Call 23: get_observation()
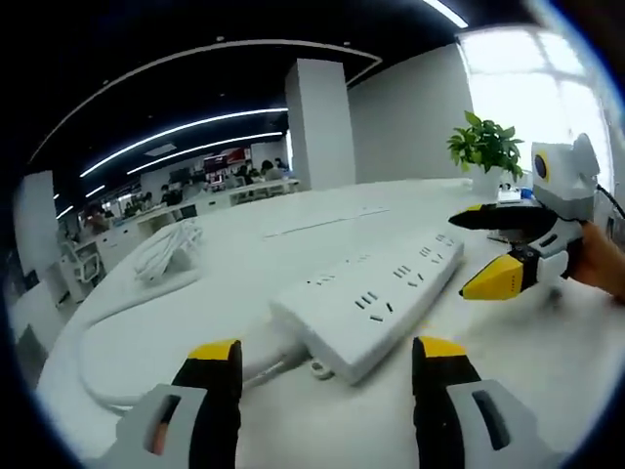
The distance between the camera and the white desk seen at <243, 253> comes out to 0.296 meters.
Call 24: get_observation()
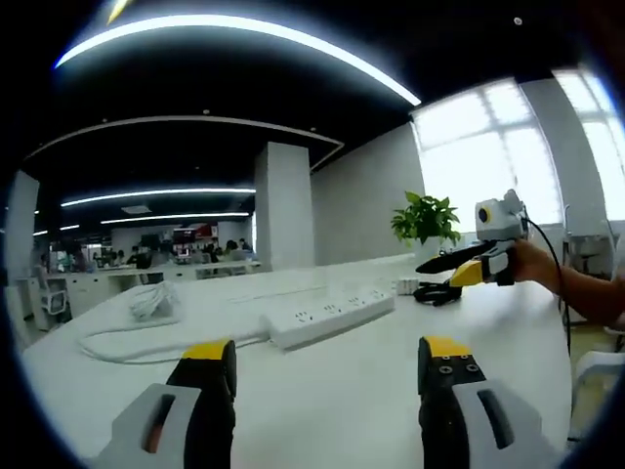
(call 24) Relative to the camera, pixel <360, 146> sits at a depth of 3.121 meters.
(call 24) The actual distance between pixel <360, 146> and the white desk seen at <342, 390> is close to 3.525 meters.
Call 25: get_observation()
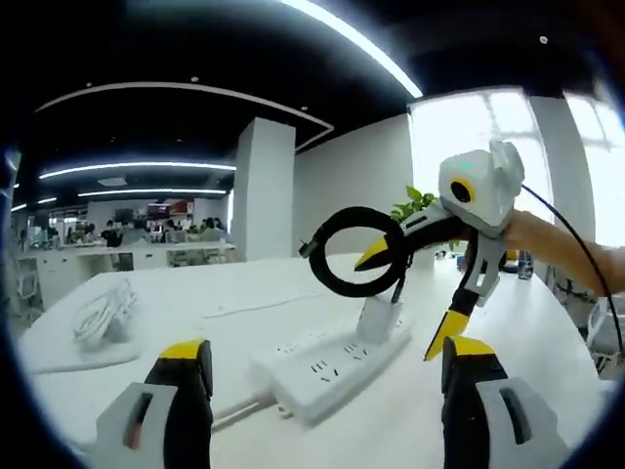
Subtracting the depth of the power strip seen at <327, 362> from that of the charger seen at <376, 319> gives 0.039 meters.
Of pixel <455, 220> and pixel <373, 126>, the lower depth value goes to pixel <455, 220>.
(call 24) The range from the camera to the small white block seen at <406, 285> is 0.394 meters.
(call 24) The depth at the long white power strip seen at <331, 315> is 0.260 meters.
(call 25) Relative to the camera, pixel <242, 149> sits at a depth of 2.757 meters.
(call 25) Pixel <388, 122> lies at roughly 2.430 meters from the camera.
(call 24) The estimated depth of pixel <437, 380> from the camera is 0.060 meters.
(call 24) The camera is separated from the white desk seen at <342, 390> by 0.132 meters.
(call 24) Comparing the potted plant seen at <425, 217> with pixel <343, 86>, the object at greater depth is pixel <343, 86>.
